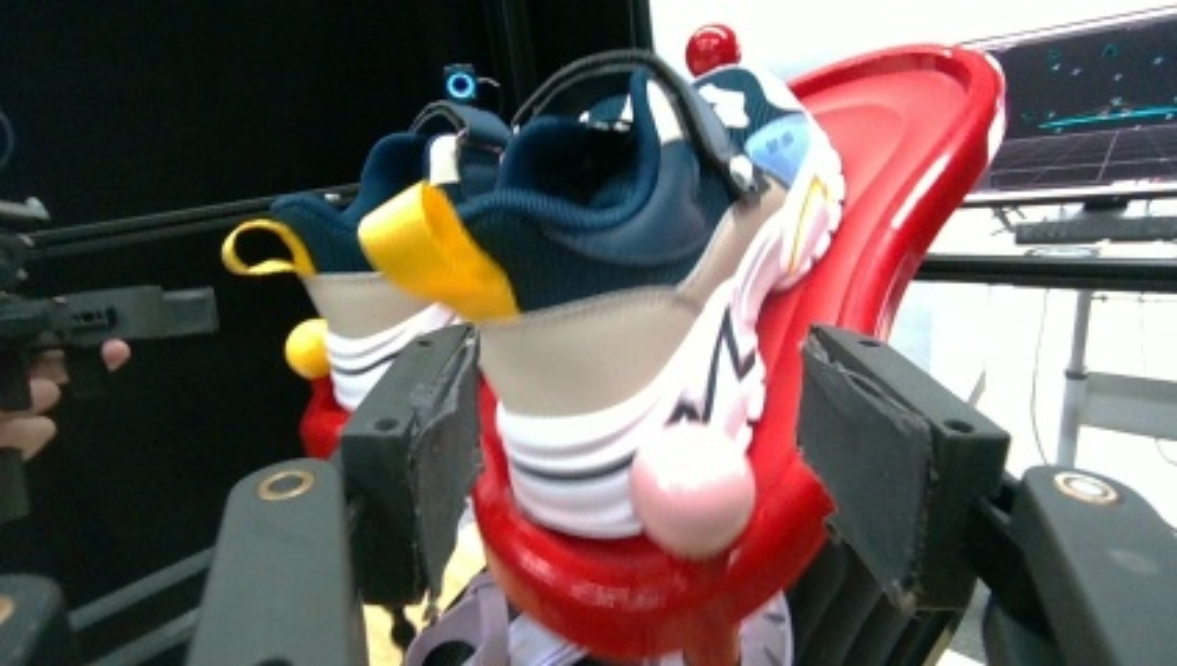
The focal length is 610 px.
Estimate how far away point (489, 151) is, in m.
0.270
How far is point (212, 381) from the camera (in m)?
1.090
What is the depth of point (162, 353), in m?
1.034
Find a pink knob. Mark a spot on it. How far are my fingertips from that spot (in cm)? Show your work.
Where the fingertips would meet: at (634, 367), depth: about 11.2 cm
Pink knob: at (692, 489), depth: about 13.8 cm
Forward = object depth - fingertip depth = 13.8 - 11.2 = 2.6 cm
Right of the fingertips: about 1.5 cm
Down from the fingertips: about 3.0 cm
Distance = sqrt(forward^2 + right^2 + down^2) = sqrt(2.6^2 + 1.5^2 + 3.0^2) = 4.2 cm
